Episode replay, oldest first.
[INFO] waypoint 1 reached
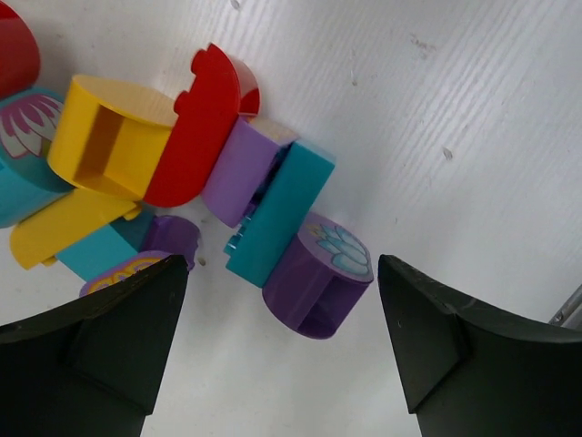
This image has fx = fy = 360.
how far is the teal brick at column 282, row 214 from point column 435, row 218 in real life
~9.8 centimetres
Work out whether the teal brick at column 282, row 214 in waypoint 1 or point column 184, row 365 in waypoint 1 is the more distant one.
Point column 184, row 365 in waypoint 1 lies farther out.
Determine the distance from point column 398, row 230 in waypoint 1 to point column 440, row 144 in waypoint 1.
Looks like 4.9 centimetres.
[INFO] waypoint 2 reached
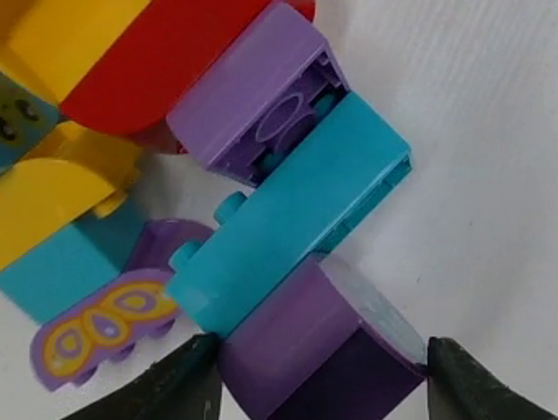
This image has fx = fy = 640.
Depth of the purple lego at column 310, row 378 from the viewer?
Looks like 13.4 centimetres.
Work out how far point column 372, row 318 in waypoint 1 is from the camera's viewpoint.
It's 21.5 centimetres away.
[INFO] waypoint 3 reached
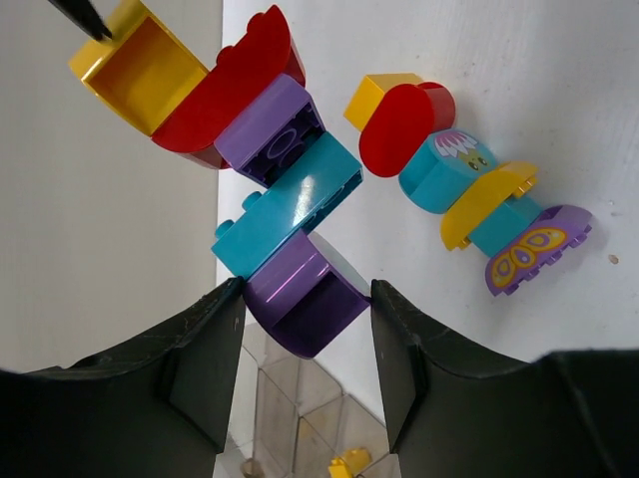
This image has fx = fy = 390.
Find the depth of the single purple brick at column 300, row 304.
14.0 centimetres, roughly.
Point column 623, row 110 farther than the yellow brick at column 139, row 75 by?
Point column 623, row 110 is farther by 6.6 centimetres.
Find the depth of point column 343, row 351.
Maybe 40.9 centimetres.
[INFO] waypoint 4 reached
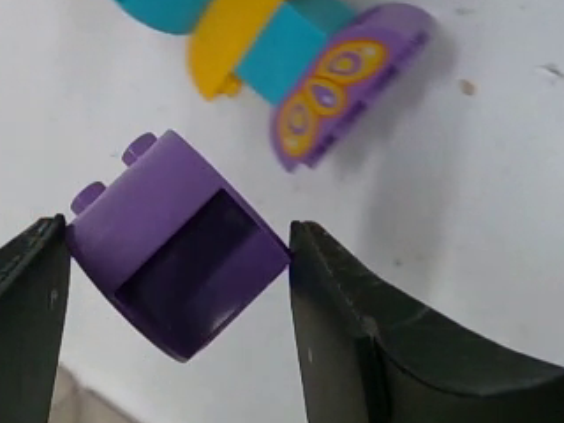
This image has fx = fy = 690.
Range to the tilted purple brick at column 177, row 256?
That's 13.8 centimetres.
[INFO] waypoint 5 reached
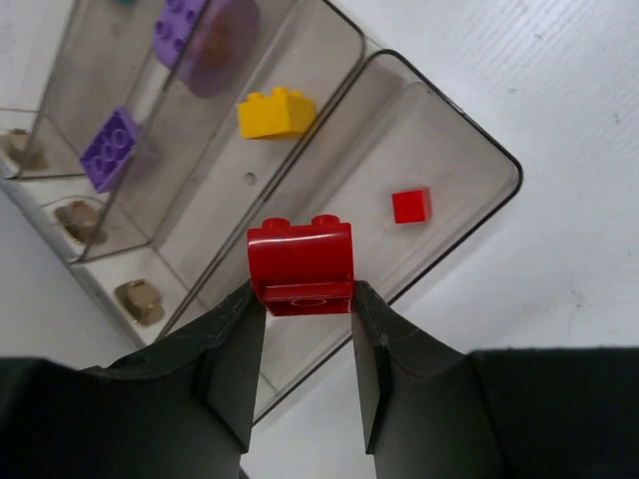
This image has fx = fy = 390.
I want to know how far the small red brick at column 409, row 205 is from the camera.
Depth: 19.7 centimetres.
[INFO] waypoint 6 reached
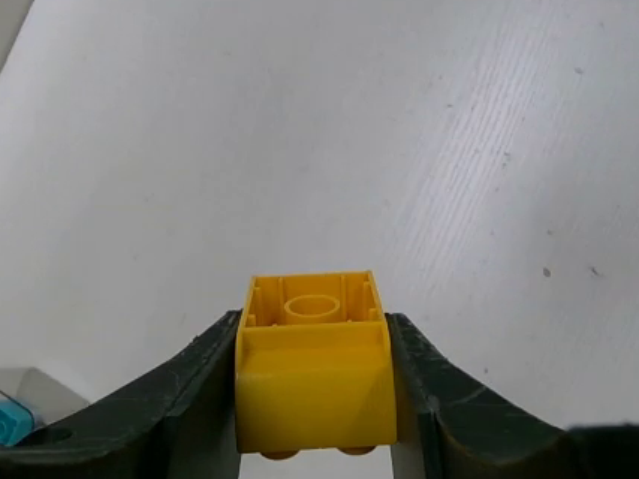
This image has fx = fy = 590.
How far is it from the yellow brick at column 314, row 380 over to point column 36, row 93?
Straight line: 49.2 centimetres.
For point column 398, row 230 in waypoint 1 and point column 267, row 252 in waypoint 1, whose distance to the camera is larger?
Point column 398, row 230 in waypoint 1 is deeper.
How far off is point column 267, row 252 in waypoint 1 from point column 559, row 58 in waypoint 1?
Approximately 16.2 centimetres.
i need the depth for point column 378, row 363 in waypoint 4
I'd estimate 8.0 centimetres.
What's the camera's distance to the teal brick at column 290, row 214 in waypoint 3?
Roughly 14.2 centimetres from the viewpoint.
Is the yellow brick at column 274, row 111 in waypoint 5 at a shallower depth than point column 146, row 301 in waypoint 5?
Yes
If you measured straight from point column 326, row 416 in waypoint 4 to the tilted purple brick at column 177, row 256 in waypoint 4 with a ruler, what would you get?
roughly 4.5 centimetres
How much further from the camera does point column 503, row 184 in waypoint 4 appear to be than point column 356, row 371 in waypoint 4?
Looks like 14.4 centimetres.
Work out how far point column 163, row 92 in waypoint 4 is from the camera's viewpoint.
Looks like 30.0 centimetres.
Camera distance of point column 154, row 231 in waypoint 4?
13.1 centimetres or so.
